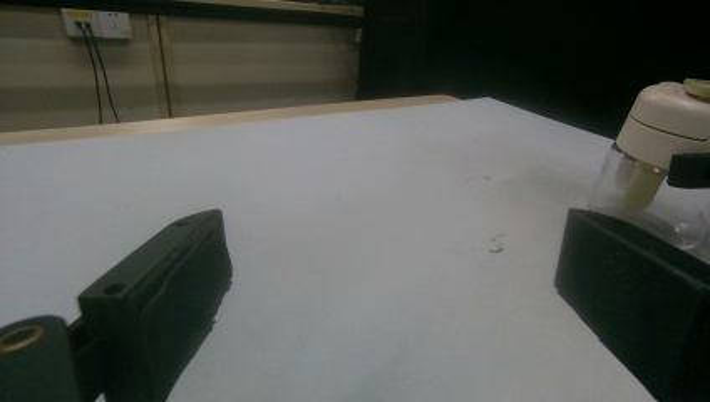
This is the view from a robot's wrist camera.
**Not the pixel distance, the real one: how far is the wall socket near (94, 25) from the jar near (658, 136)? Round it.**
140 centimeters.

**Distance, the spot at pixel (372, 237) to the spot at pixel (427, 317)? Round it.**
8 centimeters.

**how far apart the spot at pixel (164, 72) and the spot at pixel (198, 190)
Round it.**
125 centimeters.

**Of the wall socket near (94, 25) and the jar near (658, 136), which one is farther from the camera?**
The wall socket.

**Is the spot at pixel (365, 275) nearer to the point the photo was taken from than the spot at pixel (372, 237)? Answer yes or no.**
Yes.

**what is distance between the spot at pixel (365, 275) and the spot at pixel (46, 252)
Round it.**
19 centimeters.

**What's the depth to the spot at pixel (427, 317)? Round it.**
21 centimeters.

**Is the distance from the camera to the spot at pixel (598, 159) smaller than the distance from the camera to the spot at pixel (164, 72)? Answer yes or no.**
Yes.

